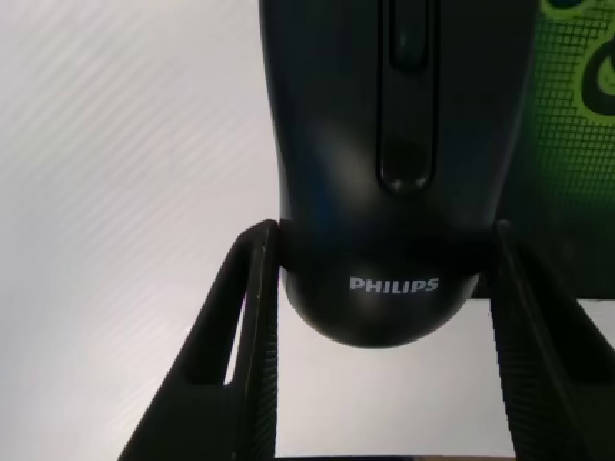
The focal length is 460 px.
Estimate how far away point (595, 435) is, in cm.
6.8
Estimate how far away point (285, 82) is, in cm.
9.3
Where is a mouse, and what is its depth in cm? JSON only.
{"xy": [398, 73], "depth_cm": 8.8}
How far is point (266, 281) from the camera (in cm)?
10.1
